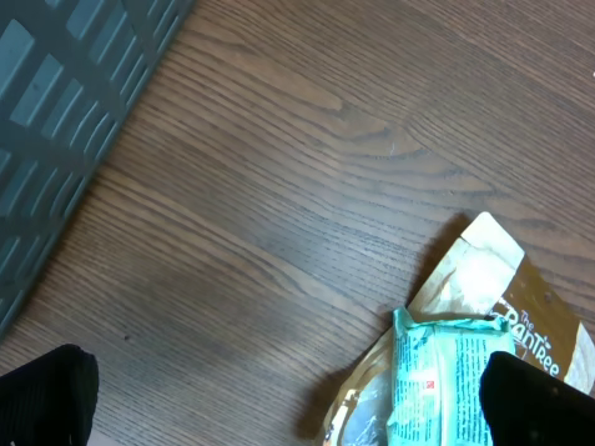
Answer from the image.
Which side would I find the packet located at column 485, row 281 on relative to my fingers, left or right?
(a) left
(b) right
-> b
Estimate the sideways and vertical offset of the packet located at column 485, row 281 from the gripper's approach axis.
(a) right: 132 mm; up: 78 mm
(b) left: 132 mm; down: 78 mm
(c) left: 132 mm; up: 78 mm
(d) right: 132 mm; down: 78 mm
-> d
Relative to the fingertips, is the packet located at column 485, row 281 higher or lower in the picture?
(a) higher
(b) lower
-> a
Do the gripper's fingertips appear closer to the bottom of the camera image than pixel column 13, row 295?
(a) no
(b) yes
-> b
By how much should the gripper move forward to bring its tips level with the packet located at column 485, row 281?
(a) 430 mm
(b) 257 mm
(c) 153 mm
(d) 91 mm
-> c
